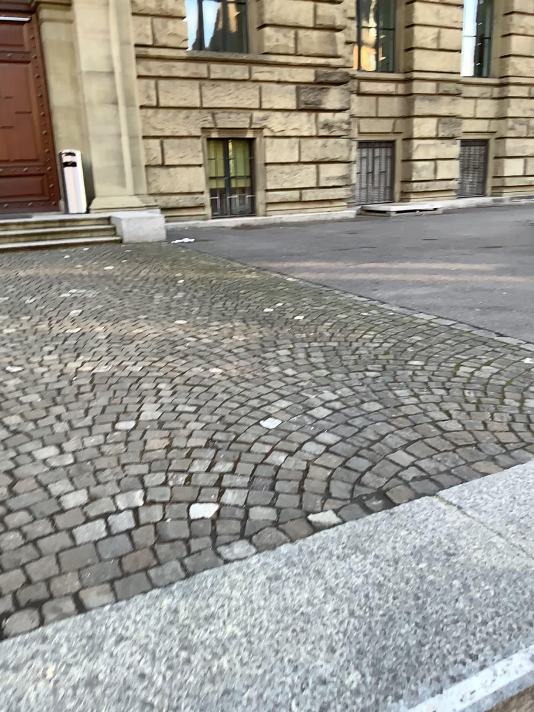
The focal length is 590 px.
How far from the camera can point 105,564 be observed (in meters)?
1.71

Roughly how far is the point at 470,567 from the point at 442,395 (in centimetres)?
131

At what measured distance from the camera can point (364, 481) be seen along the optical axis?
2125 millimetres

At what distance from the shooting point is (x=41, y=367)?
3371 mm

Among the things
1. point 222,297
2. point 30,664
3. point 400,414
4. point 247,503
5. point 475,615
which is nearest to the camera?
point 30,664

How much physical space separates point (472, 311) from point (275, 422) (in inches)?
92.3

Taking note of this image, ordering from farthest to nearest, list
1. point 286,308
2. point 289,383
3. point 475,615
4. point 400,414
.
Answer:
point 286,308
point 289,383
point 400,414
point 475,615

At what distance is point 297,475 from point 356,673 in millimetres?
903

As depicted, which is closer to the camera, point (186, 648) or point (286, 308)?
point (186, 648)

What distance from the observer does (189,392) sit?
2965 mm

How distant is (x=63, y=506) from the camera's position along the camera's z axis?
2.01 meters

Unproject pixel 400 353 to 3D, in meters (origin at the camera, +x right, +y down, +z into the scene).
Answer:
(0.80, 0.03, 3.48)

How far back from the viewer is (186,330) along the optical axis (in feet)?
13.2

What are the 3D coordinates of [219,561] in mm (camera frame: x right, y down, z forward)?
(-133, 618, 1704)

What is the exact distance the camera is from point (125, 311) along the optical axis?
15.0 feet

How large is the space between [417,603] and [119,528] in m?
0.93

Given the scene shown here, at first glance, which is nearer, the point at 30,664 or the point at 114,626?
the point at 30,664

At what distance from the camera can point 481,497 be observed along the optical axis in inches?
77.4

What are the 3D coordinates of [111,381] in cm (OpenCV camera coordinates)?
(-82, 17, 313)

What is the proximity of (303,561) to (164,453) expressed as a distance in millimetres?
859

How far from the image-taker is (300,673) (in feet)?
4.30

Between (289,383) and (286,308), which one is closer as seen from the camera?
(289,383)

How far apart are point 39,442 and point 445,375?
6.61 feet
